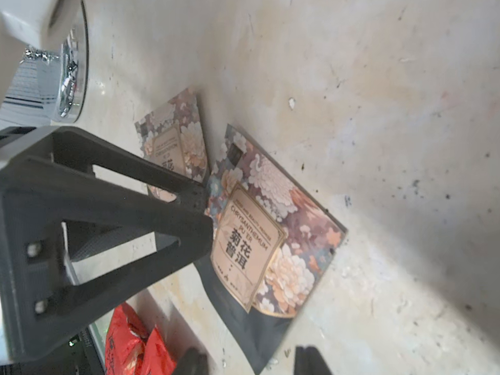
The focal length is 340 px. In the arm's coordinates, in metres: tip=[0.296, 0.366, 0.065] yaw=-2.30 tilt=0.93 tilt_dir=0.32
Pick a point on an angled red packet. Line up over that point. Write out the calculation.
Angled red packet: pixel (158, 363)
Going straight down, the gripper lands at: (357, 300)
Error right in the picture ≈ -0.135 m
Error up in the picture ≈ -0.080 m
Picture right, in the arm's axes = (cos(yaw), sin(yaw)) = (cos(-2.30), sin(-2.30)) = (-0.666, -0.746)
Picture up, in the arm's axes = (-sin(yaw), cos(yaw)) = (0.746, -0.666)
Move = error right × picture right + error up × picture up = -0.135 × (-0.666, -0.746) + (-0.080) × (0.746, -0.666) = (0.030, 0.154) m
New position = tip + move = (0.296, 0.366) + (0.030, 0.154) = (0.326, 0.520) m
Length of the move = √(0.030² + 0.154²) = 0.157 m
Already lined up (within 0.02 m)? 0.157 ≥ 0.02, so no
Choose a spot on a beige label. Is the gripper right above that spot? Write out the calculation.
Beige label: pixel (250, 235)
Going straight down, the gripper lands at: (357, 300)
Error right in the picture ≈ -0.061 m
Error up in the picture ≈ 0.010 m
Picture right, in the arm's axes = (cos(yaw), sin(yaw)) = (cos(-2.30), sin(-2.30)) = (-0.666, -0.746)
Picture up, in the arm's axes = (-sin(yaw), cos(yaw)) = (0.746, -0.666)
Move = error right × picture right + error up × picture up = -0.061 × (-0.666, -0.746) + 0.010 × (0.746, -0.666) = (0.048, 0.039) m
New position = tip + move = (0.296, 0.366) + (0.048, 0.039) = (0.344, 0.405) m
Length of the move = √(0.048² + 0.039²) = 0.062 m
Lined up (within 0.02 m)? 0.062 ≥ 0.02, so no
